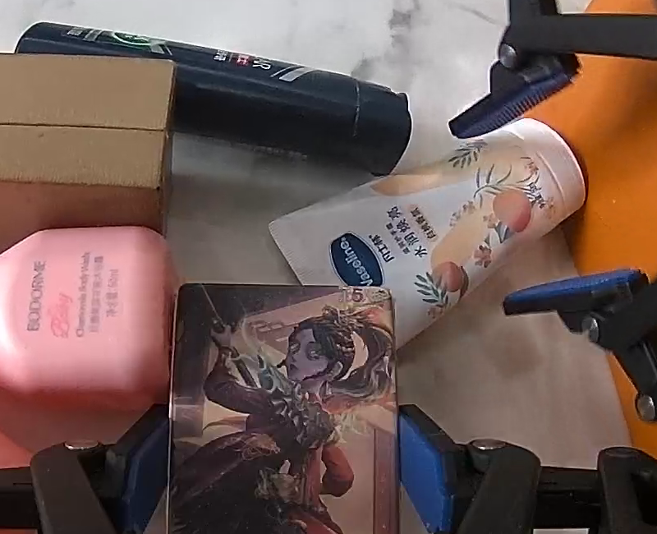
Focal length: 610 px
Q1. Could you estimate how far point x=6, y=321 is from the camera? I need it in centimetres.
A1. 13.1

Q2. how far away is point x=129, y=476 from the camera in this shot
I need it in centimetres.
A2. 10.2

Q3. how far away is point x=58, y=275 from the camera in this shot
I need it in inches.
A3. 5.4

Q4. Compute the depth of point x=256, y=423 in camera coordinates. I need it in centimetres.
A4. 13.8

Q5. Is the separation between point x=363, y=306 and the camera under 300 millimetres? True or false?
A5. True

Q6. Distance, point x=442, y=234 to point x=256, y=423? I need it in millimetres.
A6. 85

